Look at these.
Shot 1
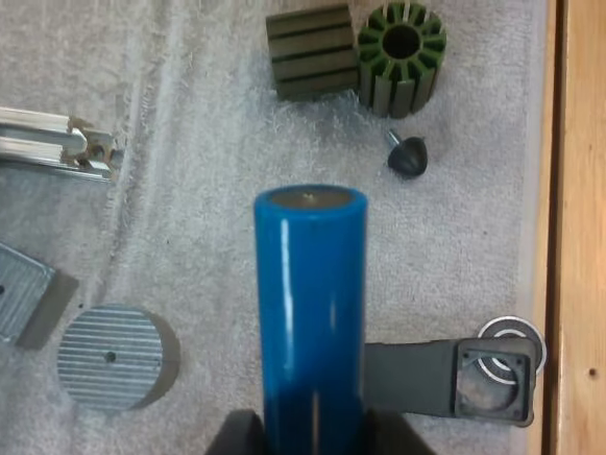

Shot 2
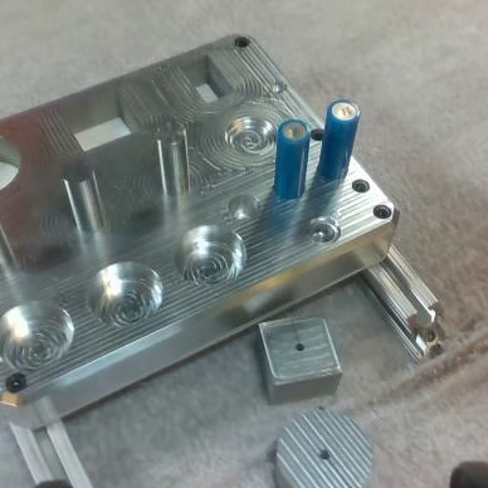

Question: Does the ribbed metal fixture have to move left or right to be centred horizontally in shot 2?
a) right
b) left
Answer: b

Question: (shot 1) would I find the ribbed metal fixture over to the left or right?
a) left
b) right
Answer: a

